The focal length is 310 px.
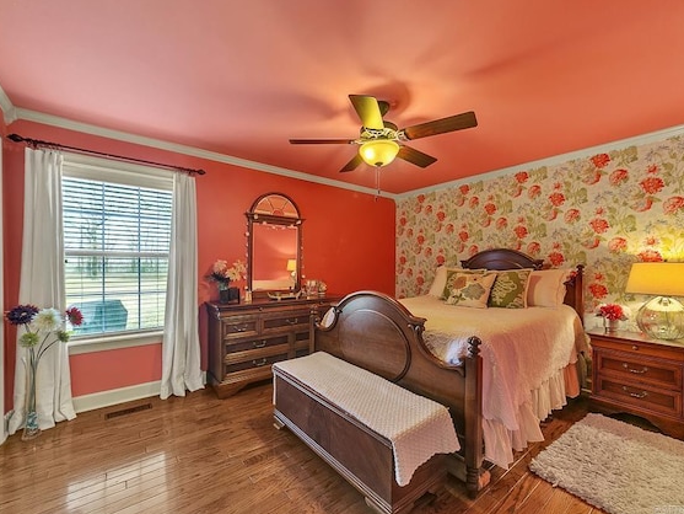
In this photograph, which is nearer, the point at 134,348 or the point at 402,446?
the point at 402,446

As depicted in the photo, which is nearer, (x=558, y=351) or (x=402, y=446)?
(x=402, y=446)

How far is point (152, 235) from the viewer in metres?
3.08

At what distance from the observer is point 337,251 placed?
4500 millimetres

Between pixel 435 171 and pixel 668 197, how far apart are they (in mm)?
2142

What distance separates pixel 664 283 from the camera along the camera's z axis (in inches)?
97.8

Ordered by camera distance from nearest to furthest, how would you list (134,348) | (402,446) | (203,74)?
(402,446) → (203,74) → (134,348)

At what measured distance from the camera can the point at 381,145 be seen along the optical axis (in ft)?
6.97

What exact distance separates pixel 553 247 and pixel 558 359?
1449mm

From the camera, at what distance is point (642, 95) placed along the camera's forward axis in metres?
2.23

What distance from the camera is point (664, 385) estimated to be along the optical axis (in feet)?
8.00

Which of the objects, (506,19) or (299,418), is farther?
(299,418)

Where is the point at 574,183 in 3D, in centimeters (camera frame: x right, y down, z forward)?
(247, -78, 335)

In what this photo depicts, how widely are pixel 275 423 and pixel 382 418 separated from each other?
4.00 ft

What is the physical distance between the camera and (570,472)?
1.95 metres

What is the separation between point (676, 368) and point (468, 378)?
76.3 inches

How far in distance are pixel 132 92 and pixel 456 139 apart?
2.69m

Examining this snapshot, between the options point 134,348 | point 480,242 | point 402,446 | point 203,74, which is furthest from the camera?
point 480,242

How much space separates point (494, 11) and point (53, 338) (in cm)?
370

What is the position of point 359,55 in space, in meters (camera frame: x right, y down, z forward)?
(0.10, -1.14, 1.76)

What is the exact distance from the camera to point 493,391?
6.05ft

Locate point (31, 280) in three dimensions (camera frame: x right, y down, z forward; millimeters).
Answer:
(-2454, 190, 2399)

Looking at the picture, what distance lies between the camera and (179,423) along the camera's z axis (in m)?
2.53
